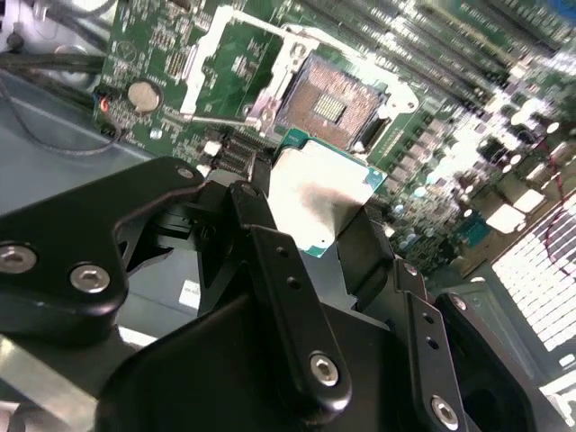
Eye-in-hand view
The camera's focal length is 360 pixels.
| the spot at (202, 260) compared to the spot at (413, 115), nearer | spot at (202, 260) |
| estimated depth of the spot at (47, 330) (mm) | 58 |
| depth reading for the spot at (247, 148) (mm) | 256 |
